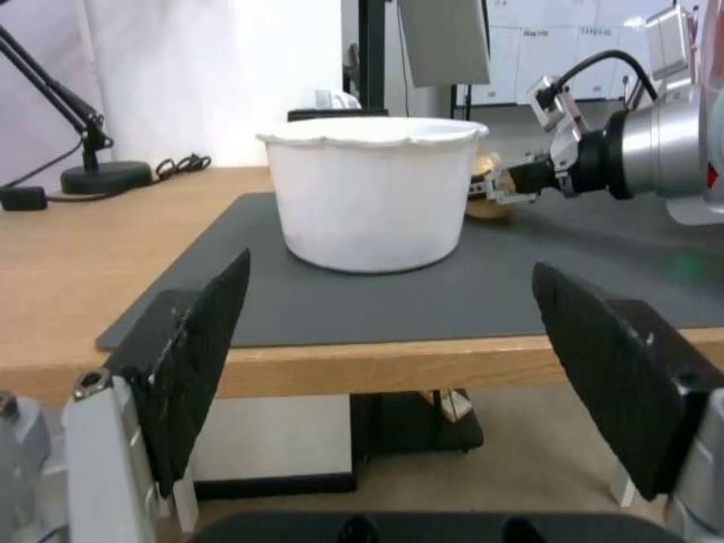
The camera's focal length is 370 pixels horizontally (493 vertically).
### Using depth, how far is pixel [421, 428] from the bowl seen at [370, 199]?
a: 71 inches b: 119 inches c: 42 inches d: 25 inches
c

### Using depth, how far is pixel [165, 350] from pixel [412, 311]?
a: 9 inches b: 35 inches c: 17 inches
a

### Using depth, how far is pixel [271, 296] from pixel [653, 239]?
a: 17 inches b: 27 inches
a

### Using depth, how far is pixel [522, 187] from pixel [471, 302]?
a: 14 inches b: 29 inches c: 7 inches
c

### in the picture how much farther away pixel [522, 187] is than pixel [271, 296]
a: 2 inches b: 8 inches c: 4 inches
c

